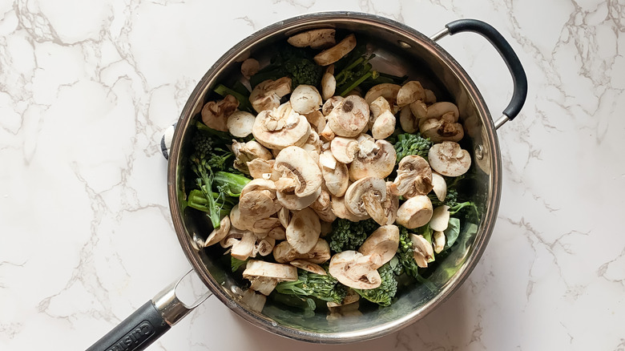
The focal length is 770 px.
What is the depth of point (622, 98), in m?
0.719
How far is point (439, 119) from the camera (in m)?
0.646
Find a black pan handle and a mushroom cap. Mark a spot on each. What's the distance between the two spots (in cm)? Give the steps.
Black pan handle: pixel (505, 55), depth ≈ 61.4 cm
Mushroom cap: pixel (280, 127), depth ≈ 60.7 cm
Difference in the image plane ≈ 18.8 cm
Depth difference = 61.4 − 60.7 = 0.7 cm
Total distance = √(difference in the image plane² + depth difference²) = √(18.8² + 0.7²) = 18.8 cm
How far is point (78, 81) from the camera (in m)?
0.686
